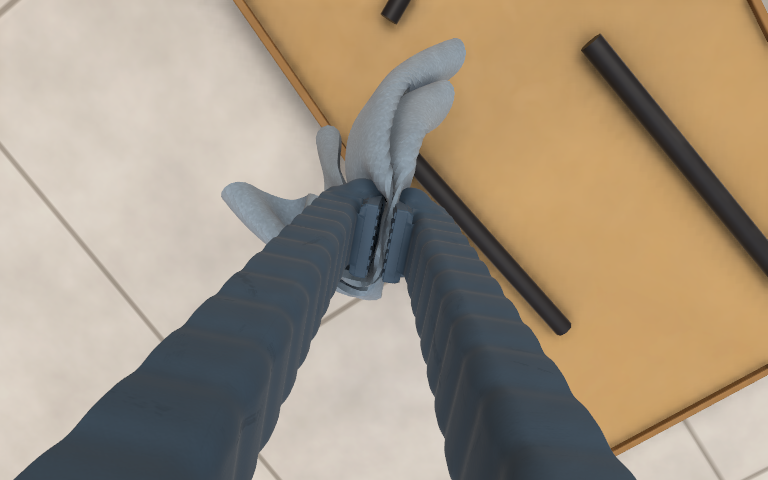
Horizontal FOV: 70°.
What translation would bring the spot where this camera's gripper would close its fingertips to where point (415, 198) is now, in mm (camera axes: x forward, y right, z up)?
(-14, 18, 16)

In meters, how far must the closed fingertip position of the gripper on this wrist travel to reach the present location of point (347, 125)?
0.271

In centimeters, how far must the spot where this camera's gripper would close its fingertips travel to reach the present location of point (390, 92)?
8.6

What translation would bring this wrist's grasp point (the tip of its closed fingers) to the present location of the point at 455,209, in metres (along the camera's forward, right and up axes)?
(0.245, 0.072, 0.024)

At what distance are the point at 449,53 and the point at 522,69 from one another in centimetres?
15.6

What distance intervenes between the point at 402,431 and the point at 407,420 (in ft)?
0.053

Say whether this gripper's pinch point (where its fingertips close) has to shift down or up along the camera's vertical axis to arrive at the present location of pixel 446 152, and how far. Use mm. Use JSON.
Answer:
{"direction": "up", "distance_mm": 81}

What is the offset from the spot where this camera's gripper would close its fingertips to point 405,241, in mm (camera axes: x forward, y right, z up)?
(-33, 12, -7)

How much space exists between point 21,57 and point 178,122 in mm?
169

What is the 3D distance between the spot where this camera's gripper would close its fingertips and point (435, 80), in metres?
0.145

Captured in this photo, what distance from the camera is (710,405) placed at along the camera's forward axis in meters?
0.607

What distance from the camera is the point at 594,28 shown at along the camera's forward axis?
20.52 inches

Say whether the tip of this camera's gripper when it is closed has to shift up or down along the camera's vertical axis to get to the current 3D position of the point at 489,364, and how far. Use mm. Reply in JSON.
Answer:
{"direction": "down", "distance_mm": 35}

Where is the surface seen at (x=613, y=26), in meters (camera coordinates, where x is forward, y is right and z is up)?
(0.520, 0.216, 0.201)

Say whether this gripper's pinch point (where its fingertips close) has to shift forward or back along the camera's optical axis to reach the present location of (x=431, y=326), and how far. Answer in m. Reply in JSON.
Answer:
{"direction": "back", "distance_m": 0.119}

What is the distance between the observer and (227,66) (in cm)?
56.2

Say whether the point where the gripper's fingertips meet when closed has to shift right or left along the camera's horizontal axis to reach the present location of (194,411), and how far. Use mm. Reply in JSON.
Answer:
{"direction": "left", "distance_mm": 29}

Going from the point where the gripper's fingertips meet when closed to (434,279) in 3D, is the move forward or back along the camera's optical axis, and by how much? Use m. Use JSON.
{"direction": "back", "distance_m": 0.108}

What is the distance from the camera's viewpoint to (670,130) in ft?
1.714

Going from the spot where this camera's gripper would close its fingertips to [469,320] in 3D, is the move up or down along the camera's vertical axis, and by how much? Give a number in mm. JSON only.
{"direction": "down", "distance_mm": 28}
